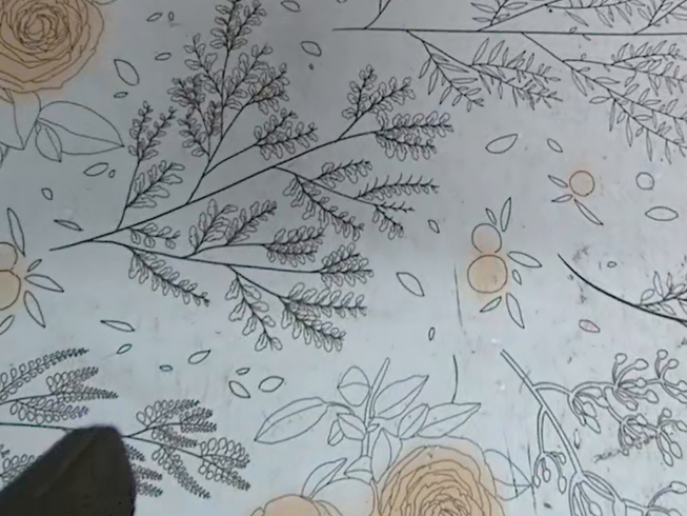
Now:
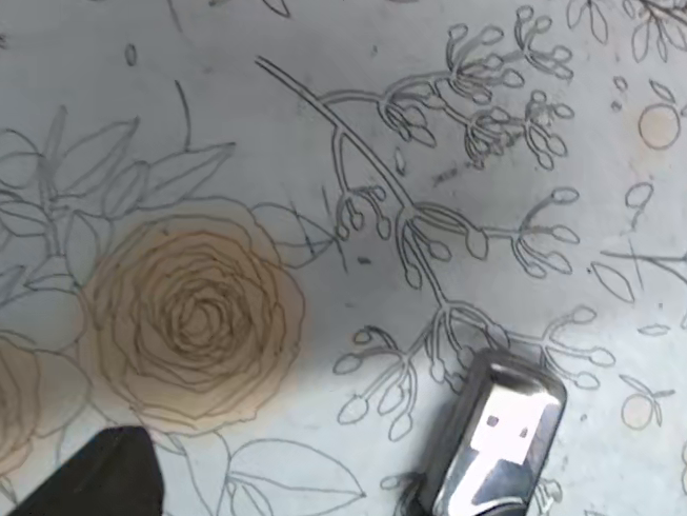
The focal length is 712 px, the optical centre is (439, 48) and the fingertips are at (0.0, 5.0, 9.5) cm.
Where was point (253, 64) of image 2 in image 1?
[498, 354]
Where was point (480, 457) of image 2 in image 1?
out of view
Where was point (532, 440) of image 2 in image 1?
out of view
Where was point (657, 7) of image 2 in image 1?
out of view
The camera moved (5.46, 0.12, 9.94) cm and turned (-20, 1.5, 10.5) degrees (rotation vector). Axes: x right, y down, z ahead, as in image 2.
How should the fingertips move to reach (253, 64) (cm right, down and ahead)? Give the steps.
In image 1: (498, 354)
Lens distortion: small
With the camera's turn undone = (498, 354) rotated by (20, -1.5, -10.5) degrees = (504, 77)
Shift in x = 504 - 253 = 251 px
Pixels from centre = 504 - 439 = 65 px
Depth = (focal length * move right - pixels from centre * move ahead) / shift = (712 * 5.46 - 65 * 9.94) / 251 = (3887.52 - 646.1) / 251 = 3241.42 / 251 = 12.9 cm
Right of the camera = (x - centre x) * depth / focal length = (253 - 439) * 12.9 / 712 = -3.4 cm
Down from the camera = (y - centre y) * depth / focal length = (64 - 48) * 12.9 / 712 = 0.3 cm
From the fingertips = (right, down, depth) - fingertips = (-3.4, 0.3, 12.9) - (0.0, 5.0, 9.5) = (-3.4, -4.7, 3.4) cm
Is that point where the fingertips would close? no
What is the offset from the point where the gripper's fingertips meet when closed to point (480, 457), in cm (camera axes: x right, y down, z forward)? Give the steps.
In image 1: out of view, so can't triangulate
Depth by eye ~ 13.3 cm
Right of the camera ~ 0.7 cm
Down from the camera ~ 7.2 cm
From the fingertips = (right, down, depth) - fingertips = (0.7, 7.2, 13.3) - (0.0, 5.0, 9.5) = (0.7, 2.2, 3.8) cm
Is that point where the fingertips would close? no
